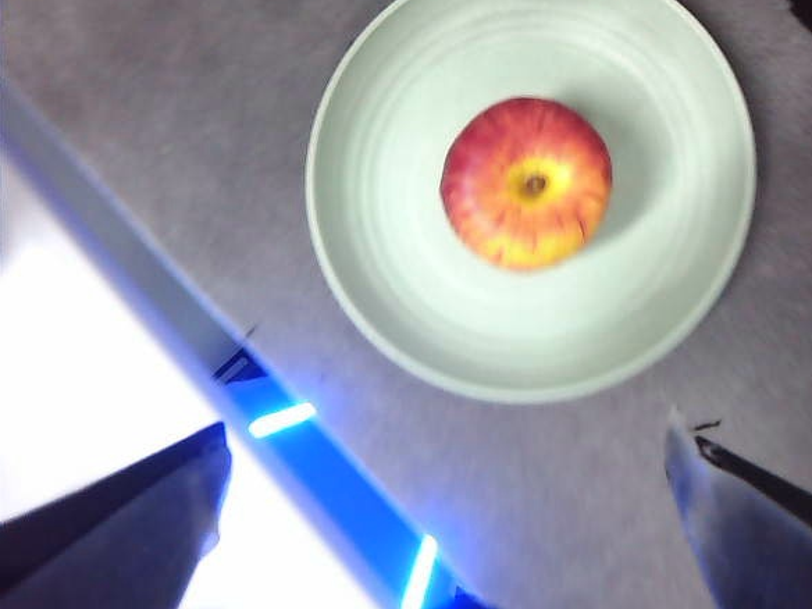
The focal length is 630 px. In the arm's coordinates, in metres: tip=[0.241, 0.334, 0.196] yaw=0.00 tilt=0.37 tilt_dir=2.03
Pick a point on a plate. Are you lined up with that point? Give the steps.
Plate: at (416, 306)
Spot straight below the gripper: (512, 360)
Gap right in the image ≈ -0.049 m
Gap up in the image ≈ 0.025 m
Image right, in the arm's axes = (cos(yaw), sin(yaw)) = (cos(0.00), sin(0.00)) = (1.000, 0.000)
Image up, in the arm's axes = (-sin(yaw), cos(yaw)) = (0.000, 1.000)
Move = gap right × image right + gap up × image up = -0.049 × (1.000, 0.000) + 0.025 × (0.000, 1.000) = (-0.049, 0.025) m
Goal = tip + move = (0.241, 0.334) + (-0.049, 0.025) = (0.192, 0.359) m
Length of the move = √((-0.049)² + 0.025²) = 0.055 m
Lined up (within 0.02 m)? 0.055 ≥ 0.02, so no
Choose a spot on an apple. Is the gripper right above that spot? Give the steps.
Apple: at (526, 182)
Spot straight below the gripper: (512, 360)
Gap right in the image ≈ 0.008 m
Gap up in the image ≈ 0.074 m
Image right, in the arm's axes = (cos(yaw), sin(yaw)) = (cos(0.00), sin(0.00)) = (1.000, 0.000)
Image up, in the arm's axes = (-sin(yaw), cos(yaw)) = (0.000, 1.000)
Move = gap right × image right + gap up × image up = 0.008 × (1.000, 0.000) + 0.074 × (0.000, 1.000) = (0.008, 0.074) m
Goal = tip + move = (0.241, 0.334) + (0.008, 0.074) = (0.249, 0.408) m
Length of the move = √(0.008² + 0.074²) = 0.074 m
Lined up (within 0.02 m)? 0.074 ≥ 0.02, so no
